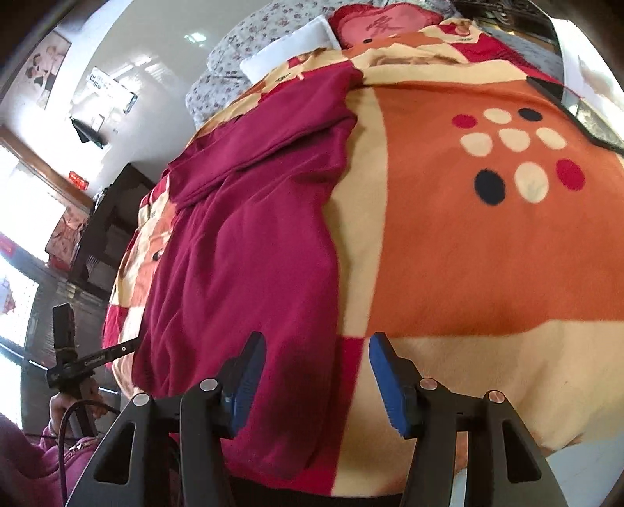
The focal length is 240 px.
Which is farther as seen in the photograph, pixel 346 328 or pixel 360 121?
pixel 360 121

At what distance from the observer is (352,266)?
17.1 cm

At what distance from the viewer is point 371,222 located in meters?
0.180

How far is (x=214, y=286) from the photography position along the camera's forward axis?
0.226 meters

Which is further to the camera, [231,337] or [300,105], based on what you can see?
[300,105]

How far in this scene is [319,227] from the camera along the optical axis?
172 millimetres

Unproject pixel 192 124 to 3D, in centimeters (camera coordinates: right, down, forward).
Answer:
(-81.7, -103.3, 123.0)

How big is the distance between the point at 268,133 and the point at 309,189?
0.153 meters

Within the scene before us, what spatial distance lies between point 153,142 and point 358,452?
2026 millimetres

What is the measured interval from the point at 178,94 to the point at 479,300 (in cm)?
175.0

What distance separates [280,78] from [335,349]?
68.6 centimetres

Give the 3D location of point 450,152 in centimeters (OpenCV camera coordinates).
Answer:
(12.1, -11.1, 16.8)

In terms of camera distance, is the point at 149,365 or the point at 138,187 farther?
the point at 138,187

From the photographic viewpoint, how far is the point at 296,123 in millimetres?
238

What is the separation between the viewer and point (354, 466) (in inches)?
4.51

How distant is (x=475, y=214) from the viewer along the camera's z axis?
0.143 meters

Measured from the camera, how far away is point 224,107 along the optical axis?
2.815 ft
